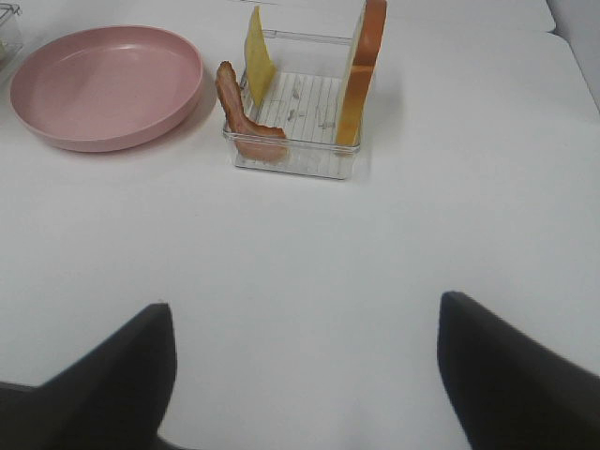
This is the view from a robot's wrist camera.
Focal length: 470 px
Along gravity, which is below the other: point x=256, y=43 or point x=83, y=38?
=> point x=83, y=38
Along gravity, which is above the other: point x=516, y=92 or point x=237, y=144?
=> point x=237, y=144
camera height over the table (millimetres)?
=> roughly 343 mm
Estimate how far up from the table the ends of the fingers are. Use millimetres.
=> roughly 230 mm
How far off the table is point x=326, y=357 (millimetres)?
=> roughly 0 mm
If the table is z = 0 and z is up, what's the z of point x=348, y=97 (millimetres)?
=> roughly 72 mm
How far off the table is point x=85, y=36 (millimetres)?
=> roughly 24 mm
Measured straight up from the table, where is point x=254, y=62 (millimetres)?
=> roughly 42 mm
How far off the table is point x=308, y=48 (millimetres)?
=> roughly 30 mm
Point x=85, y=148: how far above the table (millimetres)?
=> roughly 16 mm
